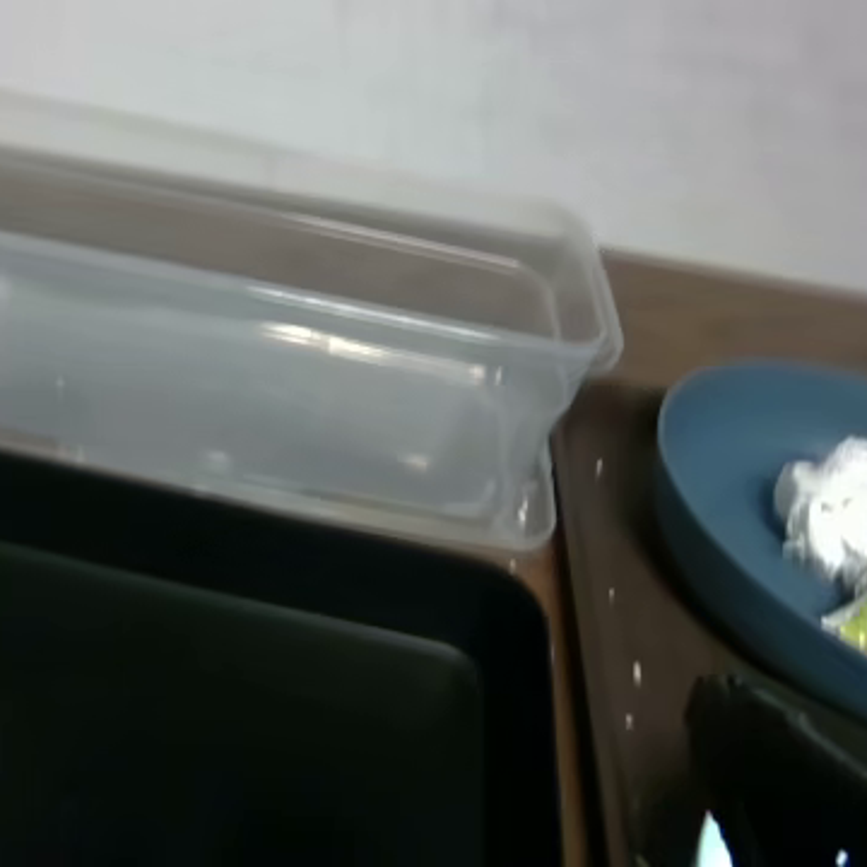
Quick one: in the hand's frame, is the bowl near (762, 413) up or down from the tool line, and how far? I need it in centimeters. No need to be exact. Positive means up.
-9
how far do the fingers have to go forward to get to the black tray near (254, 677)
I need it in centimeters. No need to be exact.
13
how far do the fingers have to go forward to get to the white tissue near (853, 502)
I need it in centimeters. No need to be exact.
22
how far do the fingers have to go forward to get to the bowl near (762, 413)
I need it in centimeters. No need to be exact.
28
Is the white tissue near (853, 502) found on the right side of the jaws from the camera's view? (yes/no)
Yes.
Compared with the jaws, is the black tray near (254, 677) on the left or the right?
left
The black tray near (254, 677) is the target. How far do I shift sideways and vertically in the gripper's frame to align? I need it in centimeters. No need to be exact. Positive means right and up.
[-2, -12]
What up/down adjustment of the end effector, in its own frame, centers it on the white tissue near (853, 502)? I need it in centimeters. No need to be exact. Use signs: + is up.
-10
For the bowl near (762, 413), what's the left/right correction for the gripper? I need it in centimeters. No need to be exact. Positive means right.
22
